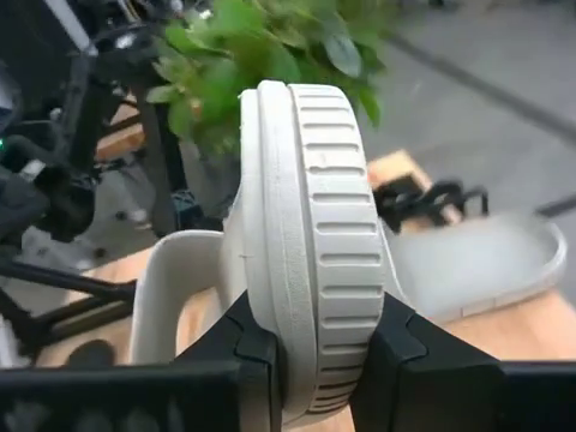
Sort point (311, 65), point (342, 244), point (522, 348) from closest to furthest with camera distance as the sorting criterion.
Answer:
point (342, 244), point (311, 65), point (522, 348)

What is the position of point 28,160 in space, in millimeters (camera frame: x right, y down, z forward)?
(-287, -62, 421)

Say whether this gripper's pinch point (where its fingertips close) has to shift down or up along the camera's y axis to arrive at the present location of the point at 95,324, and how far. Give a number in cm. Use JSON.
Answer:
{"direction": "down", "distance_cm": 18.0}

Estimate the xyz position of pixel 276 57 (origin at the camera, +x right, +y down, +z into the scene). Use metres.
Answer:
(-0.009, -0.115, 0.281)

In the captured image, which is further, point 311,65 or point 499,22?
point 499,22

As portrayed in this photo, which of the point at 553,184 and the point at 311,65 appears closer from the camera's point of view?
the point at 311,65

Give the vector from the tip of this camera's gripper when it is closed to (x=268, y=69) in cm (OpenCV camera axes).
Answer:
(-2.3, -12.6, 17.8)

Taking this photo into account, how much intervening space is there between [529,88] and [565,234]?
51.72 inches

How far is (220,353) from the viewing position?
0.06 m

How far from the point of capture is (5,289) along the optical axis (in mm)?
670

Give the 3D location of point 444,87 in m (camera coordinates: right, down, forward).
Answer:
(1.124, -0.930, 2.823)

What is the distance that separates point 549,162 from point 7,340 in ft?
7.14

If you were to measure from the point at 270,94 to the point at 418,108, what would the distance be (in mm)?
2865

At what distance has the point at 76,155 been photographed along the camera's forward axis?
0.48 m

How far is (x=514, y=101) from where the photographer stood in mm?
2380

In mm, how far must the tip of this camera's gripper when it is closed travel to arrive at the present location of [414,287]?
225

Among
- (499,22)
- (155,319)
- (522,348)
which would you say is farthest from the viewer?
(499,22)

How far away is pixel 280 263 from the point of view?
0.07 metres

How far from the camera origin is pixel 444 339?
0.07 meters

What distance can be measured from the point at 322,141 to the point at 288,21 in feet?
0.72

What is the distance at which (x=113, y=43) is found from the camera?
0.50m

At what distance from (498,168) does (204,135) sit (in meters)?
1.98

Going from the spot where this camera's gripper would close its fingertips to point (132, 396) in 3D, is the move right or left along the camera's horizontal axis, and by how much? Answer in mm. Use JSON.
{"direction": "left", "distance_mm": 22}

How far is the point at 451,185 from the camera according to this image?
62.7 cm

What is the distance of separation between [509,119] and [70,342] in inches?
95.20

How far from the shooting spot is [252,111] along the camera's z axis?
0.09m

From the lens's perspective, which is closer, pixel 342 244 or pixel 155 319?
pixel 342 244
